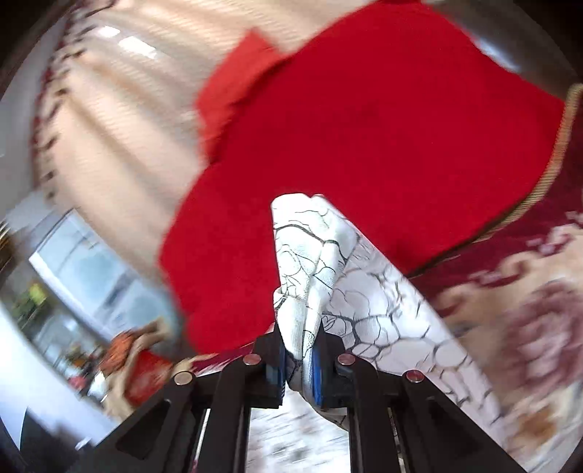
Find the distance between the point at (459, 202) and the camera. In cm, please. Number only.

27.7

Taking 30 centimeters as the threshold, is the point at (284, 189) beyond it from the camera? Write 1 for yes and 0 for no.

1

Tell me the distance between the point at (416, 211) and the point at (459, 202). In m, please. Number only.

0.079

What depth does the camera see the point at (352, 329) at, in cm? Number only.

12.7

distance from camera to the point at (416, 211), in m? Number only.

0.327

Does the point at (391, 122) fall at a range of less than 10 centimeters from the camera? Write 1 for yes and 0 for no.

0

